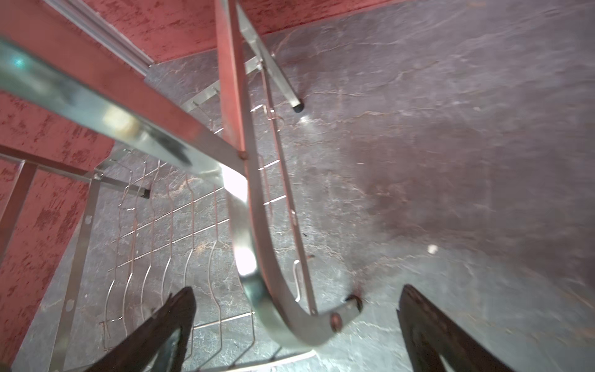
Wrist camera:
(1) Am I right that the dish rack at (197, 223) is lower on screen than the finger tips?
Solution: No.
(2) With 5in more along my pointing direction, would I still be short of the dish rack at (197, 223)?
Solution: Yes.
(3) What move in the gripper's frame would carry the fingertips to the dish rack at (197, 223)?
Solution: Left 13.8cm, down 10.3cm, forward 18.7cm.
